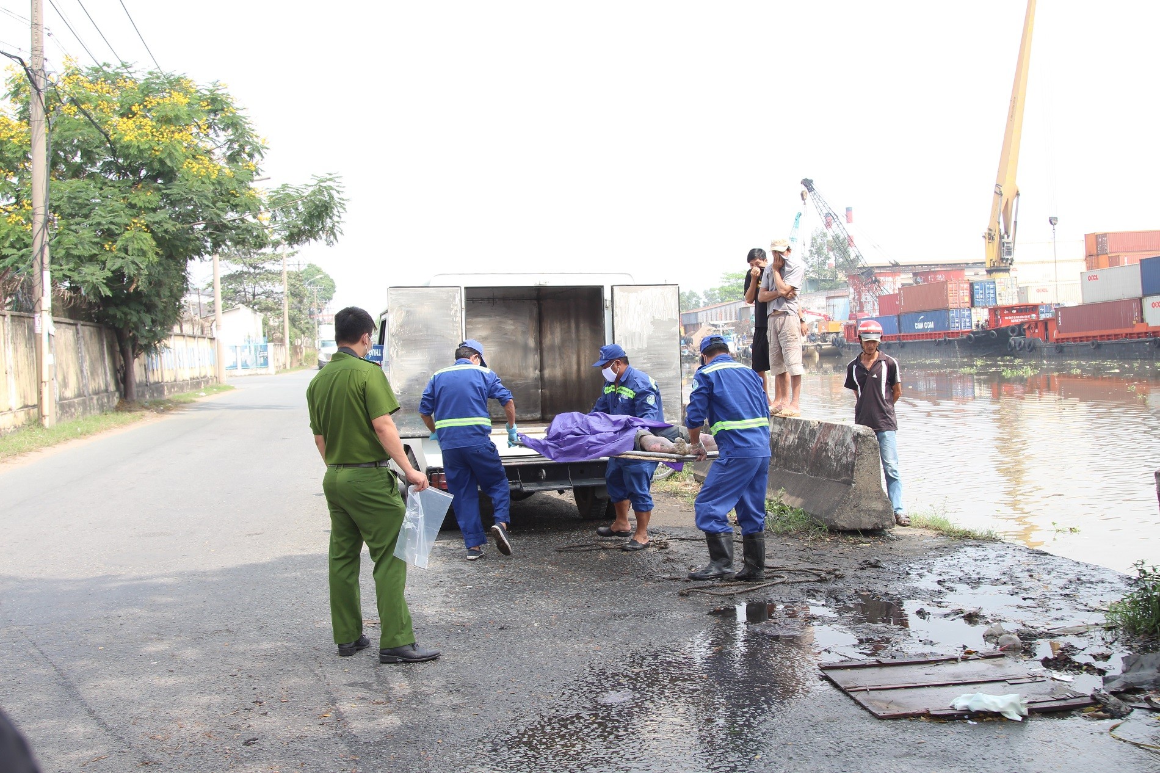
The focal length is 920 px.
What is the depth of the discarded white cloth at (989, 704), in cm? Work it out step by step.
Opposite edges: (951, 700), (1028, 714)
Physical size ≈ 31.9 cm
Size in the image = sqrt((1028 - 951)^2 + (714 - 700)^2) = 78 px
Distance from the camera = focal length * physical size / size in the image = 920 * 31.9 / 78 = 376.3 cm
